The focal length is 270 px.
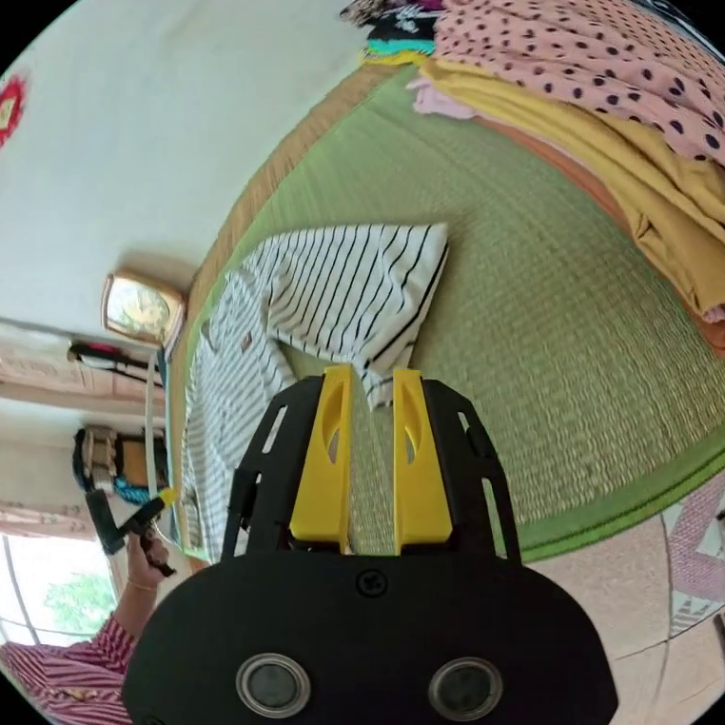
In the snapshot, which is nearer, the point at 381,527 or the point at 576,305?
the point at 576,305

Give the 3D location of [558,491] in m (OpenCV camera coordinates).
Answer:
(0.111, 0.072, 0.115)

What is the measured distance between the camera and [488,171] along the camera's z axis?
18.7 centimetres

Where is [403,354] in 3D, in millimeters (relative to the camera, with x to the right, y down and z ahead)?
(31, -6, 199)

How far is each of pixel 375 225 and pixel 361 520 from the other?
0.926ft

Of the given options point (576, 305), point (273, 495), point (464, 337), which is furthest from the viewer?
point (464, 337)

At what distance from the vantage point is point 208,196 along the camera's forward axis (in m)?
0.641

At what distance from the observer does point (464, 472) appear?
0.071 meters

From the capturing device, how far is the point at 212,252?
74.7 centimetres

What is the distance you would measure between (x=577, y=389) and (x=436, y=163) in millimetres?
248

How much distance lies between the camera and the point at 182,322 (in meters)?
0.837

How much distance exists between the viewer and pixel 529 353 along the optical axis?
0.146 m

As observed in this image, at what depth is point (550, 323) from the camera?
140 millimetres

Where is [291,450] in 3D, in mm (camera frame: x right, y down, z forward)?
(-22, 27, 78)

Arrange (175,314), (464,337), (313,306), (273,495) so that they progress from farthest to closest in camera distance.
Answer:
(175,314) → (313,306) → (464,337) → (273,495)

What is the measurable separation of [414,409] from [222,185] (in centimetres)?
87.5

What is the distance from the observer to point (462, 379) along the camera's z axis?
17.2 cm

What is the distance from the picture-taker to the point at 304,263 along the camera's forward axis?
333 mm

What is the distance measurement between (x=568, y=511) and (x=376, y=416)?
15.6cm

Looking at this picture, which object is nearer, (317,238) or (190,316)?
(317,238)

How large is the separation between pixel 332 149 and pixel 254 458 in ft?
1.576

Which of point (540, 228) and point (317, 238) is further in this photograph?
point (317, 238)

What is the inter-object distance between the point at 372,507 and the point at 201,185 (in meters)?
0.892
